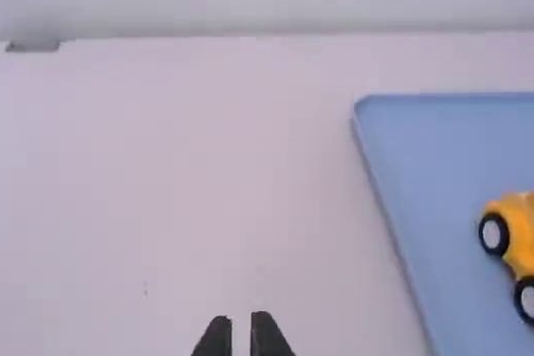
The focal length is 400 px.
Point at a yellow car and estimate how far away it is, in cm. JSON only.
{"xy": [522, 227], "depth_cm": 24.1}
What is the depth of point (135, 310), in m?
0.24
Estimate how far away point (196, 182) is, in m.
0.32
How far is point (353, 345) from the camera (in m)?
0.23
